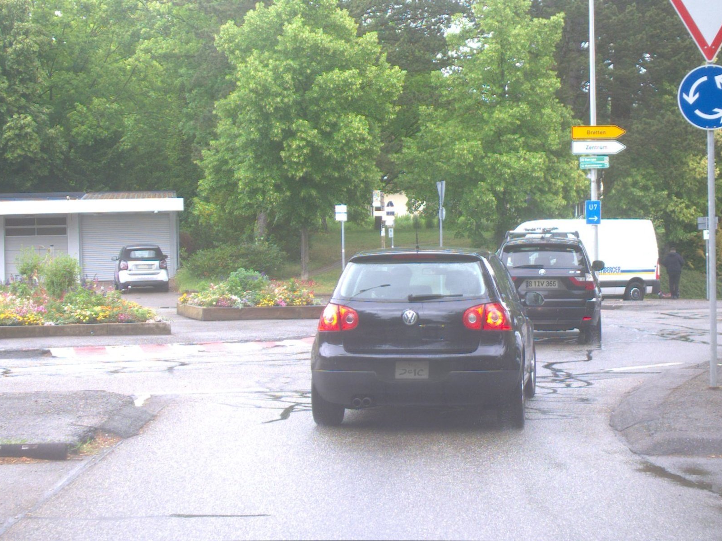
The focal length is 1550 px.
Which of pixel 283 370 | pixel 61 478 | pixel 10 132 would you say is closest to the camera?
pixel 61 478

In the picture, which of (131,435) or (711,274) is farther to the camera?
(711,274)

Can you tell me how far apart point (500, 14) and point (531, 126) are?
4104mm

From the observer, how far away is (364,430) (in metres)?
12.3

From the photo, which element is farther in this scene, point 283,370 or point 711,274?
point 711,274

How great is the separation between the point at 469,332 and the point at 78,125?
69.8 metres

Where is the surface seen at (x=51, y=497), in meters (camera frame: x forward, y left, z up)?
(9.34, 1.87, -1.37)

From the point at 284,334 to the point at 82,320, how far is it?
323 centimetres

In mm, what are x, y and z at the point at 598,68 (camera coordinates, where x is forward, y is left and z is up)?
(67702, -10383, 8770)

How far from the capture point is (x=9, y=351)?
2222 cm

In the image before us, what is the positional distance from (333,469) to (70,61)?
233ft

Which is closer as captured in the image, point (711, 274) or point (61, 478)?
point (61, 478)

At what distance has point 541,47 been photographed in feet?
171

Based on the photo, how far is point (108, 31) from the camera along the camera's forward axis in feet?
256

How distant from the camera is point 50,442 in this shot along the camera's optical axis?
35.9 ft

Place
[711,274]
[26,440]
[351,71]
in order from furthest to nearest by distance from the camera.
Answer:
[711,274]
[351,71]
[26,440]

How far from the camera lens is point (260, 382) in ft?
54.5

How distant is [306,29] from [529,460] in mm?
38007

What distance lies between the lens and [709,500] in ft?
29.6

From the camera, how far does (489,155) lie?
5139cm

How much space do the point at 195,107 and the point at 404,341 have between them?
2503 inches

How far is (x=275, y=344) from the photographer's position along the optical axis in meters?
23.6

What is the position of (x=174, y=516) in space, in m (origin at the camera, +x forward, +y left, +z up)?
(8.67, 1.04, -1.37)
